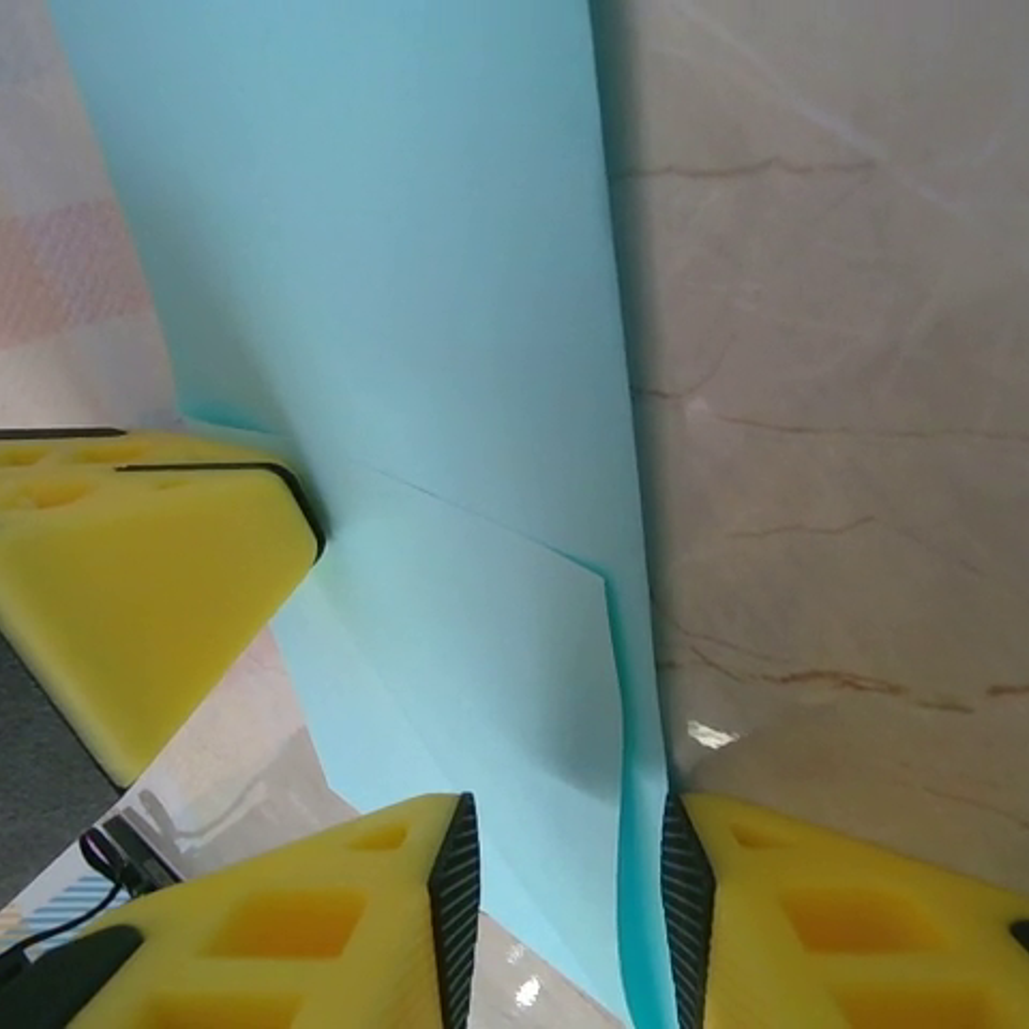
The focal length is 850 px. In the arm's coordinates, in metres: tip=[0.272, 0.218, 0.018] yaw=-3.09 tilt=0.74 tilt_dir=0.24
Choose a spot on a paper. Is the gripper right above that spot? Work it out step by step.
Paper: at (395, 258)
Going straight down, the gripper lands at: (618, 787)
Gap right in the picture ≈ -0.028 m
Gap up in the picture ≈ 0.057 m
Picture right, in the arm's axes = (cos(yaw), sin(yaw)) = (cos(-3.09), sin(-3.09)) = (-0.999, -0.052)
Picture up, in the arm's axes = (-sin(yaw), cos(yaw)) = (0.052, -0.999)
Move = gap right · picture right + gap up · picture up = -0.028 · (-0.999, -0.052) + 0.057 · (0.052, -0.999) = (0.031, -0.055) m
Target = tip + move = (0.272, 0.218) + (0.031, -0.055) = (0.303, 0.163) m
Length of the move = √(0.031² + (-0.055)²) = 0.063 m
Lined up (within 0.02 m)? 0.063 ≥ 0.02, so no
